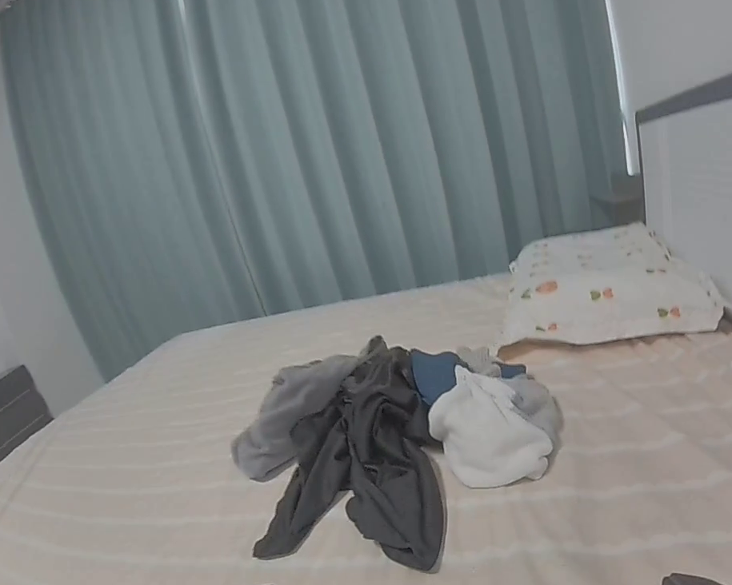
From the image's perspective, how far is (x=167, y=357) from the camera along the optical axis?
1581 mm

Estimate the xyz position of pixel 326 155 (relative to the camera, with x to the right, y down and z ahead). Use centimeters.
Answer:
(-17.7, -57.5, 177.5)

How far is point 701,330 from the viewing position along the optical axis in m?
0.567

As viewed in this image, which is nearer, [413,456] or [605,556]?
[605,556]

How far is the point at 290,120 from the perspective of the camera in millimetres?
1784

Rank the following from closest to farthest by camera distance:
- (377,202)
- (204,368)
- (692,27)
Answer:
(692,27) → (204,368) → (377,202)

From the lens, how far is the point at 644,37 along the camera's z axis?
2.990 ft

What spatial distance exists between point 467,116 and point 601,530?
5.019ft

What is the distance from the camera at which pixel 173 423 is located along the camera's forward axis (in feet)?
3.007

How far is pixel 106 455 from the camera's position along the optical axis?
0.870 metres

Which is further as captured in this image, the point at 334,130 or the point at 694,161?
the point at 334,130

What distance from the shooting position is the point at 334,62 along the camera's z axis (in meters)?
1.647

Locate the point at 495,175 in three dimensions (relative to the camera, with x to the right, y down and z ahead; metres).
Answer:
(0.488, -0.472, 1.577)

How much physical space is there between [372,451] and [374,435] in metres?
0.023

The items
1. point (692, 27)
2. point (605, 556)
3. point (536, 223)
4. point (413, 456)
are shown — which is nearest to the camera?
point (605, 556)

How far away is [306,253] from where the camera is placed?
1.945m

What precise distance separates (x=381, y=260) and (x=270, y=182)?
0.612 meters

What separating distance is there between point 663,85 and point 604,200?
1.901 feet

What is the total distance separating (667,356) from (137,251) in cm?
251.5

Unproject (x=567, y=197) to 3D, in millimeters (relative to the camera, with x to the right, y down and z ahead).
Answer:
(783, -407, 1539)

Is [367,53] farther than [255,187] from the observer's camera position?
No

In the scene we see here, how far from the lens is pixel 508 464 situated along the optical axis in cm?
42.5

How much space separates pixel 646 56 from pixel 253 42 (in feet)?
5.001
